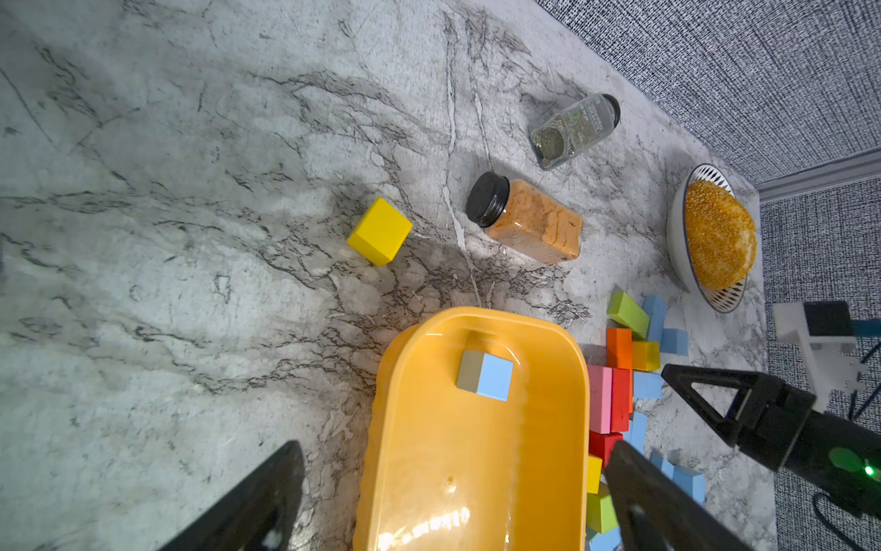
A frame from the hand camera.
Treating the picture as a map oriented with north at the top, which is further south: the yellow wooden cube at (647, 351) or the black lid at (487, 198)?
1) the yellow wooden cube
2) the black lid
1
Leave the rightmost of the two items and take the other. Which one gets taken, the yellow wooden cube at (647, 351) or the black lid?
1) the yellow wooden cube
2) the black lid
2
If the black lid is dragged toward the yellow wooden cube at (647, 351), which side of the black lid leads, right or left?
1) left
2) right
2
